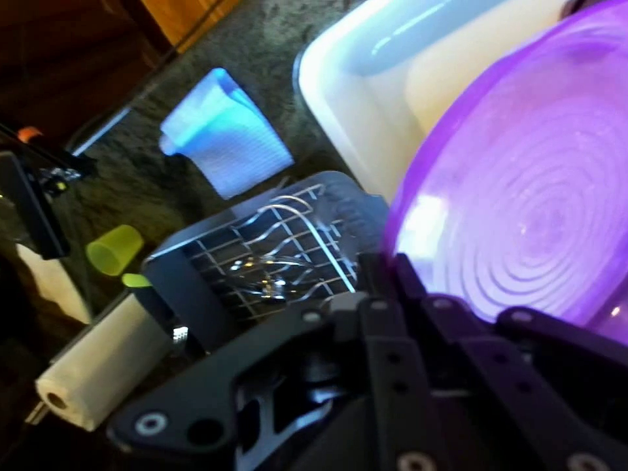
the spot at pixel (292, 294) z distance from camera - 790 millimetres
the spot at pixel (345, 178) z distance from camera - 673 millimetres
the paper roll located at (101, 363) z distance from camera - 849 millimetres
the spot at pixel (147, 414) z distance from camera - 86 millimetres
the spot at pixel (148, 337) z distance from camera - 934 millimetres
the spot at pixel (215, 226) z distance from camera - 723 millimetres
